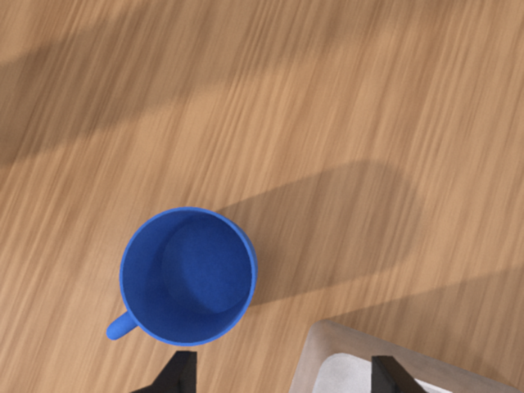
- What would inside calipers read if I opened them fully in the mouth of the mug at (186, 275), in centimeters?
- 7.3 centimetres
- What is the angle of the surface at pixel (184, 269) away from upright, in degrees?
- 90 deg
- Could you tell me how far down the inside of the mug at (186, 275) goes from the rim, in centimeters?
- 6.1 centimetres
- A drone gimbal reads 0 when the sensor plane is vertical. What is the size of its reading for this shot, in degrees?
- 84 deg
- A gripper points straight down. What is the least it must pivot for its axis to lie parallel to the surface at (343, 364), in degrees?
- 90 deg
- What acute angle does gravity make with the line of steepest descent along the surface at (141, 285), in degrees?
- 2 deg
